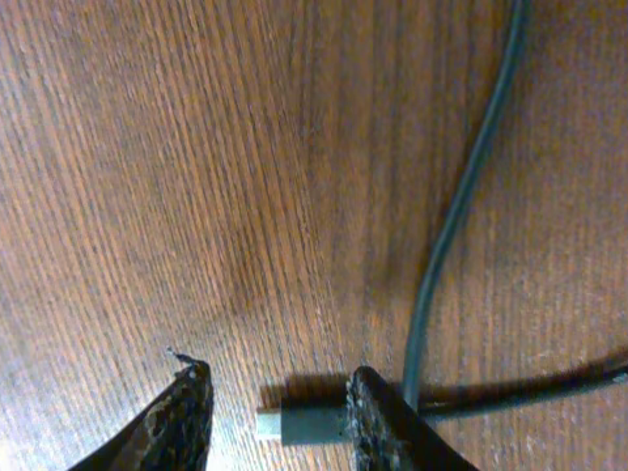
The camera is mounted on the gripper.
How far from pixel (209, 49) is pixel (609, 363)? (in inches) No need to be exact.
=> about 5 inches
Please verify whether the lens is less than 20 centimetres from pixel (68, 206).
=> yep
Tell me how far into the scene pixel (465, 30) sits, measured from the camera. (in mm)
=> about 98 millimetres
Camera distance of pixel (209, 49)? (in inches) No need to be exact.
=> about 4 inches
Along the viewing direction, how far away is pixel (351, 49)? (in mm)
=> about 96 millimetres
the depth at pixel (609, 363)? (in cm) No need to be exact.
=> about 12 centimetres
